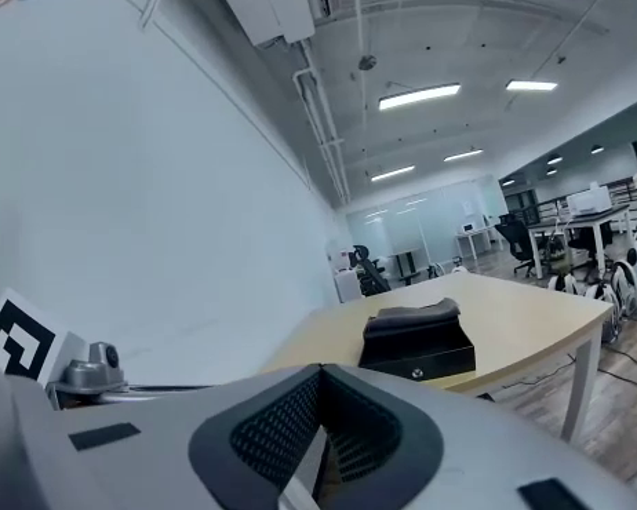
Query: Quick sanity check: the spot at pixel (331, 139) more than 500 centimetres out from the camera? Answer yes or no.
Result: No.
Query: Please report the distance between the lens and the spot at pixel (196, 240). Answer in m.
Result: That's 0.608 metres.
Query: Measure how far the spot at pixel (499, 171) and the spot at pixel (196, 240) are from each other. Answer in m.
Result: I'd say 6.311 metres.
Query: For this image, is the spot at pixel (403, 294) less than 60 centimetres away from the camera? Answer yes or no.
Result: No.
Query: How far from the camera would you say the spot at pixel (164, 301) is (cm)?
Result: Somewhere near 43.7 centimetres.
